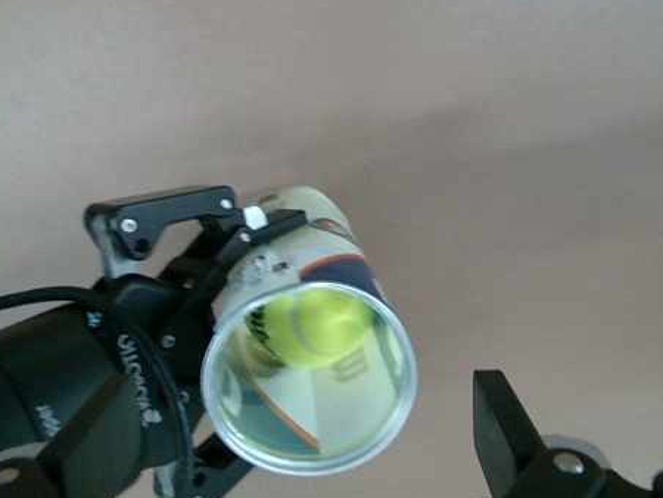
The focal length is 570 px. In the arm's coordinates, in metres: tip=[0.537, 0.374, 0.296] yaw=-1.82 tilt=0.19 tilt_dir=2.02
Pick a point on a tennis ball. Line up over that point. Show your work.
Tennis ball: pixel (308, 327)
Going straight down, the gripper lands at: (337, 291)
Error right in the image ≈ -0.012 m
Error up in the image ≈ -0.017 m
Image right, in the arm's axes = (cos(yaw), sin(yaw)) = (cos(-1.82), sin(-1.82)) = (-0.247, -0.969)
Image up, in the arm's axes = (-sin(yaw), cos(yaw)) = (0.969, -0.247)
Move = error right * image right + error up * image up = -0.012 * (-0.247, -0.969) + (-0.017) * (0.969, -0.247) = (-0.014, 0.016) m
New position = tip + move = (0.537, 0.374) + (-0.014, 0.016) = (0.523, 0.390) m
Length of the move = sqrt((-0.014)^2 + 0.016^2) = 0.021 m
Lined up before moving (within 0.02 m)? 0.021 >= 0.02, so no
